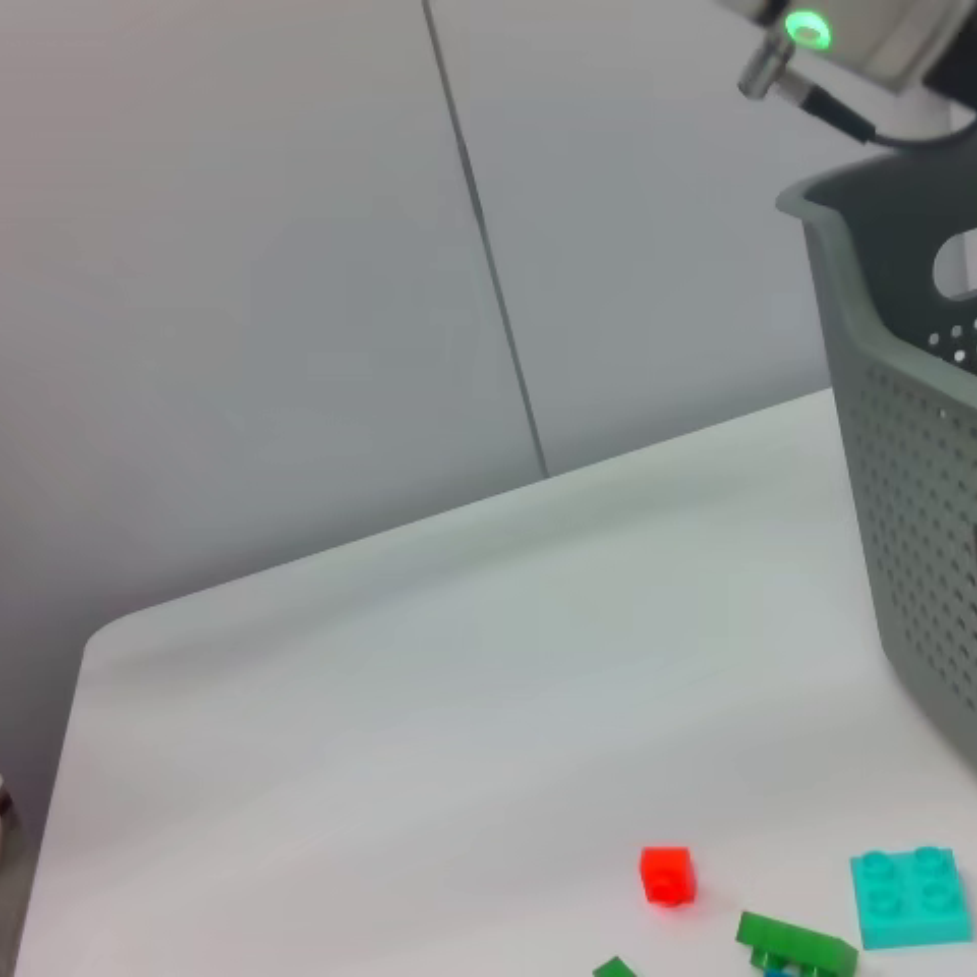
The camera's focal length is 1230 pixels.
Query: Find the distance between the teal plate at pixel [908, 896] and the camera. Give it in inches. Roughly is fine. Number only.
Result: 15
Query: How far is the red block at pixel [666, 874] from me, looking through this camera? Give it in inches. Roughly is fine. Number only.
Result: 16
